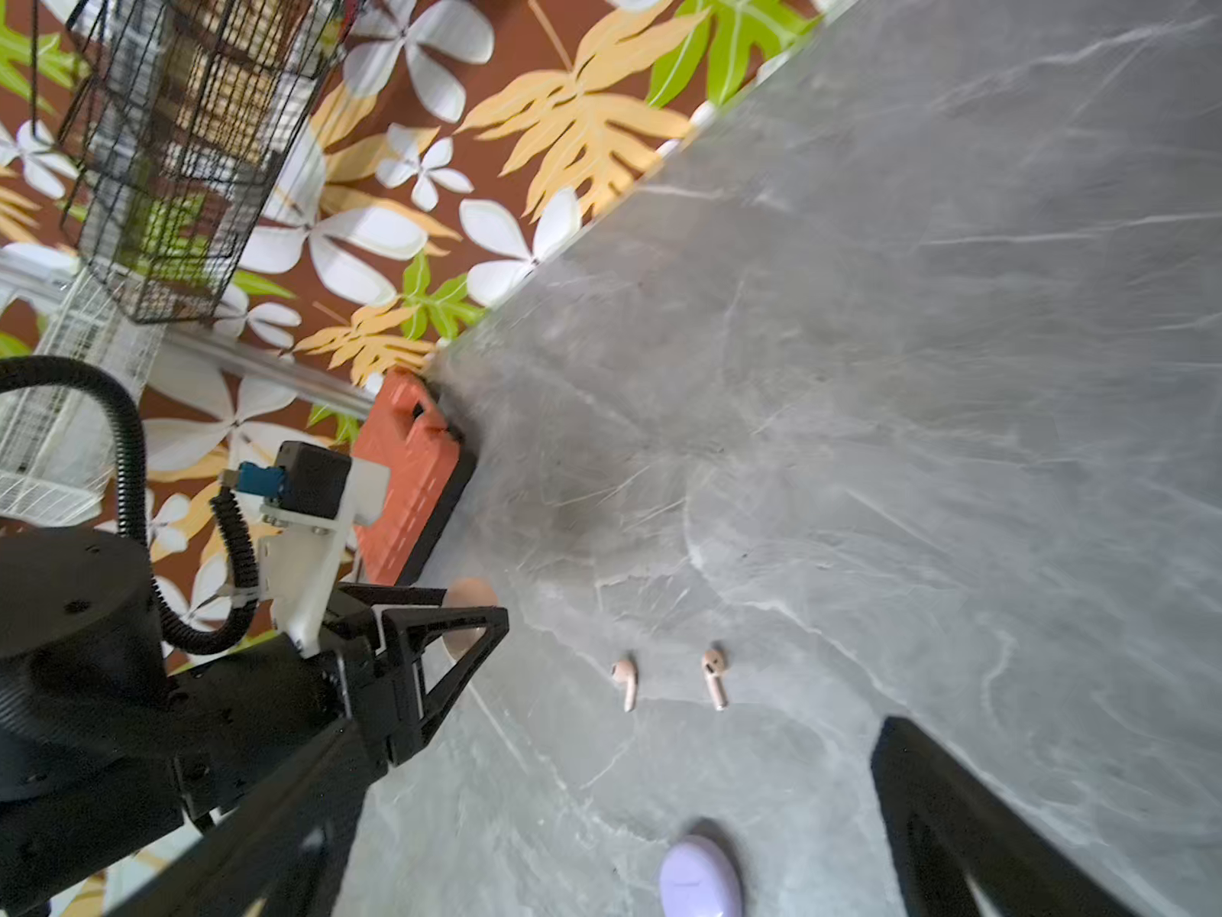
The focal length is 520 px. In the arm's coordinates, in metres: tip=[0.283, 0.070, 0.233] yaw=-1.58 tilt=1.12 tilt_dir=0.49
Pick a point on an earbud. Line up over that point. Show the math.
Earbud: at (712, 663)
Going straight down, the gripper lands at: (952, 737)
Error right in the image ~ -0.120 m
Error up in the image ~ 0.037 m
Image right, in the arm's axes = (cos(yaw), sin(yaw)) = (cos(-1.58), sin(-1.58)) = (-0.009, -1.000)
Image up, in the arm's axes = (-sin(yaw), cos(yaw)) = (1.000, -0.009)
Move = error right * image right + error up * image up = -0.120 * (-0.009, -1.000) + 0.037 * (1.000, -0.009) = (0.038, 0.120) m
Target = tip + move = (0.283, 0.070) + (0.038, 0.120) = (0.321, 0.190) m
Length of the move = sqrt(0.038**2 + 0.120**2) = 0.126 m
Lined up before moving (within 0.02 m)? 0.126 >= 0.02, so no
